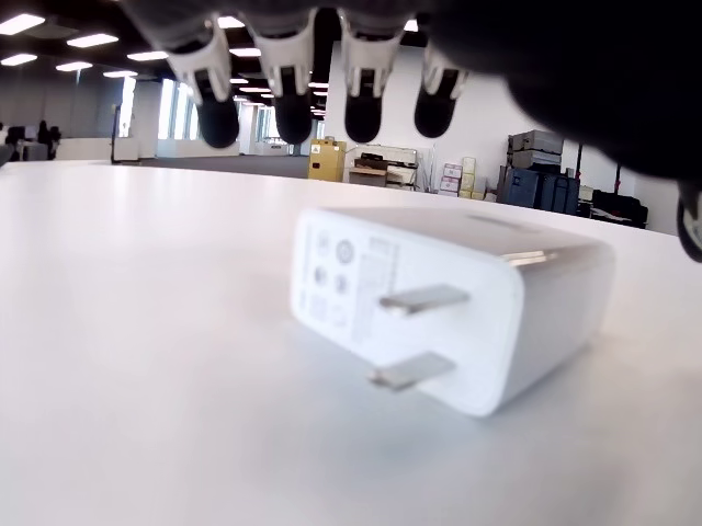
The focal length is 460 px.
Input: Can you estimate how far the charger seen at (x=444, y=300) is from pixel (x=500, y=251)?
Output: 1.3cm
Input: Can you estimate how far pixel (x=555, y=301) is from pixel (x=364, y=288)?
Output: 3.7cm
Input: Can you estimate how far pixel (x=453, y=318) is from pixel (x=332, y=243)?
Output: 3.3cm
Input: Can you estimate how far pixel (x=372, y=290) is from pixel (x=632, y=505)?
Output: 6.4cm
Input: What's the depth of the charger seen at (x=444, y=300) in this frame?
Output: 6.9cm
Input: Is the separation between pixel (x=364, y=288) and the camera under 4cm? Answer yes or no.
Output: No
